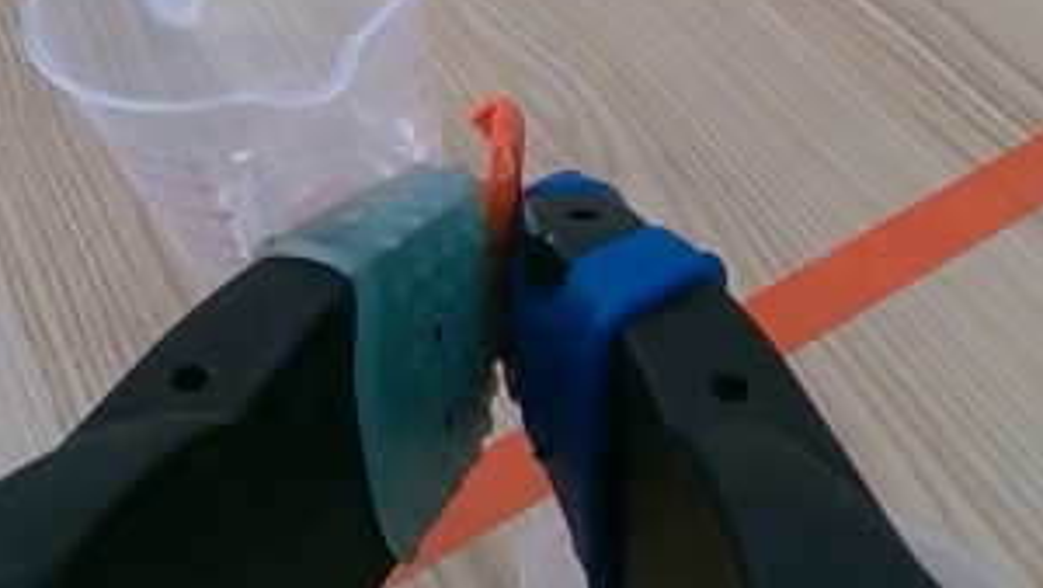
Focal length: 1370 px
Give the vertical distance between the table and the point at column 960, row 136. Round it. 0 centimeters
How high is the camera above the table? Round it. 28 centimeters
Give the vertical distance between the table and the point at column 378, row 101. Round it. 7 centimeters
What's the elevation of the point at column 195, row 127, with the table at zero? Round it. 8 centimeters
